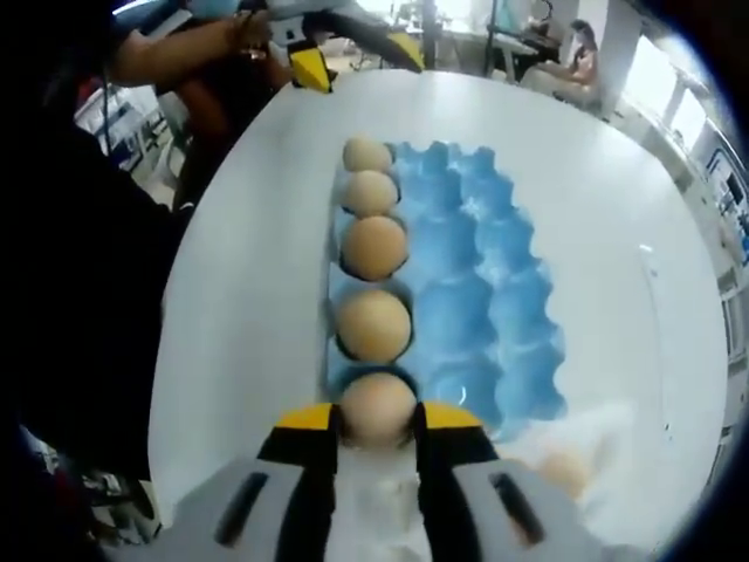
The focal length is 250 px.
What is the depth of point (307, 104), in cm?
31.5
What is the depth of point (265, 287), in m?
0.18
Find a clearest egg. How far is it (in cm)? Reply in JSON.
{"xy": [370, 196], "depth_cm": 14.9}
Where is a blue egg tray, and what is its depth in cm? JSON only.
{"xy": [485, 354], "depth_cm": 12.2}
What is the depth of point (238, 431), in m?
0.14
